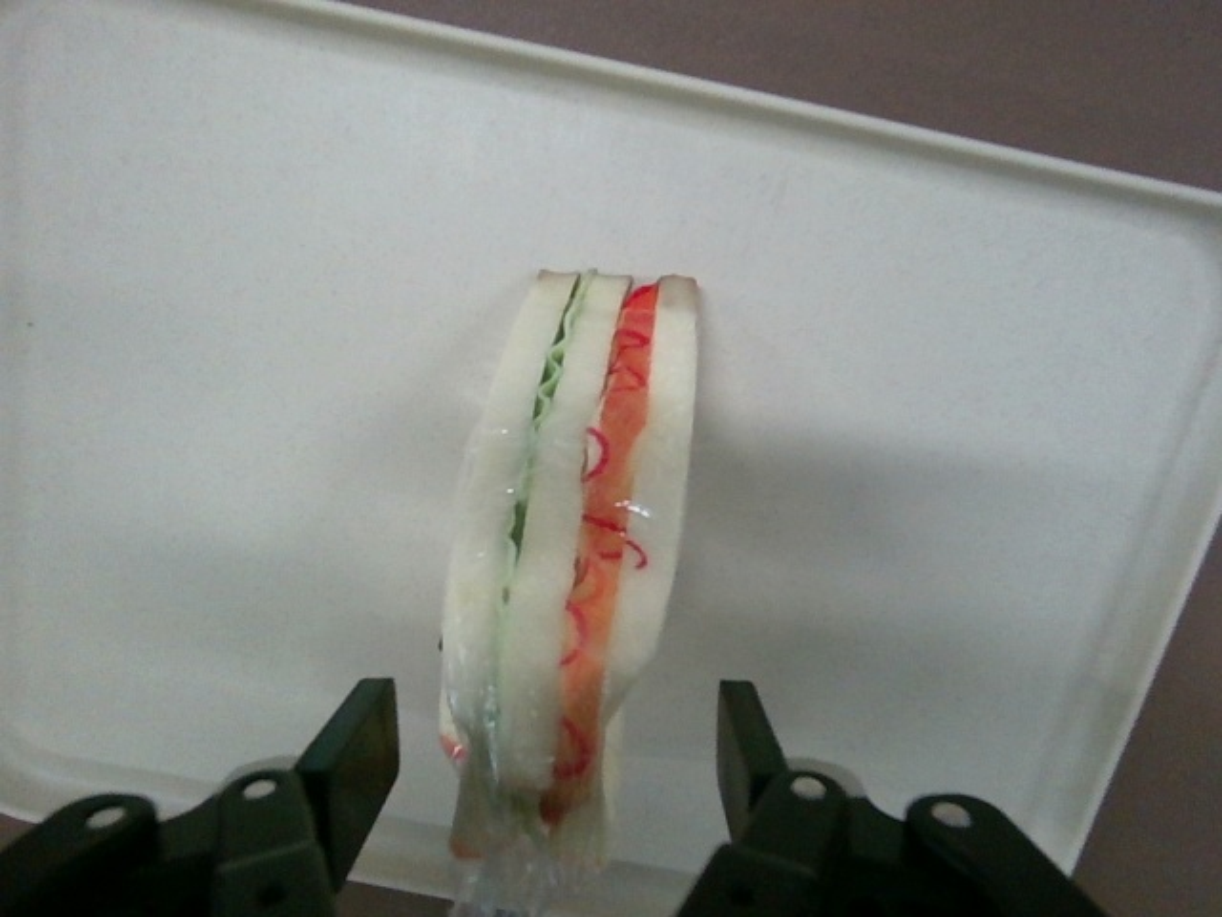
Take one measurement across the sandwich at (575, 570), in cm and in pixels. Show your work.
True size: about 4.5 cm
Edges: (452, 556), (672, 581)
Apparent size = sqrt((672 - 452)^2 + (581 - 556)^2) = 221 px
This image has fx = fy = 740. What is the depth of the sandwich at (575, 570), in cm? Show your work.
Depth = focal length * true size / apparent size = 740 * 4.5 / 221 = 15.1 cm
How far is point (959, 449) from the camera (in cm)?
22.3
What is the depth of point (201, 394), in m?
0.223
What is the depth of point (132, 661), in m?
0.245
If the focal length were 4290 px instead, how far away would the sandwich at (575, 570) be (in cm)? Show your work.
Depth = focal length * true size / apparent size = 4290 * 4.5 / 221 = 87.4 cm
